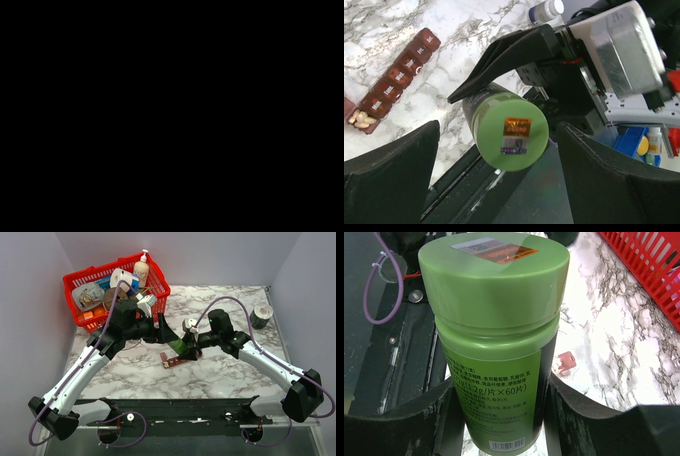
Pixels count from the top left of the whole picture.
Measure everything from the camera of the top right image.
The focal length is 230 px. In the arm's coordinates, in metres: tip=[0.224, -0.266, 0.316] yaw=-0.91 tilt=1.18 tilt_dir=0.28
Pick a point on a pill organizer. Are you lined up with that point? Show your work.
Pill organizer: at (399, 78)
Where the gripper would land if it went straight down: (497, 124)
Error right in the picture ≈ 0.016 m, ignoring height (the point only appears left of the landing spot because of the viewpoint)
Error up in the picture ≈ 0.083 m
Picture right, in the arm's axes = (cos(yaw), sin(yaw)) = (cos(-0.91), sin(-0.91)) = (0.614, -0.790)
Picture up, in the arm's axes = (-sin(yaw), cos(yaw)) = (0.790, 0.614)
Move = error right · picture right + error up · picture up = 0.016 · (0.614, -0.790) + 0.083 · (0.790, 0.614) = (0.075, 0.038) m
Goal = tip + move = (0.224, -0.266) + (0.075, 0.038) = (0.299, -0.228) m
Length of the move = √(0.075² + 0.038²) = 0.084 m
Lined up (within 0.02 m)? 0.084 ≥ 0.02, so no
